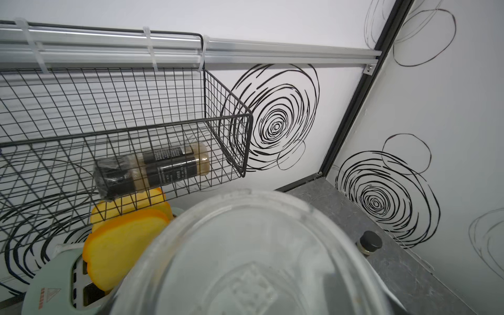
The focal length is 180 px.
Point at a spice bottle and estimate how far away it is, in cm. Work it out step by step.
Pixel: (152, 168)
Edges: (146, 151), (156, 187)
Apparent size = √((156 - 146)² + (187 - 151)²) = 37 px
Actual size ≈ 3.7 cm
Distance = focal length × actual size / apparent size = 180 × 3.7 / 37 = 18.0 cm
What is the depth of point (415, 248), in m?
0.546
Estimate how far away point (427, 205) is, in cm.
49.9
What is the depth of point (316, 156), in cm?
68.2
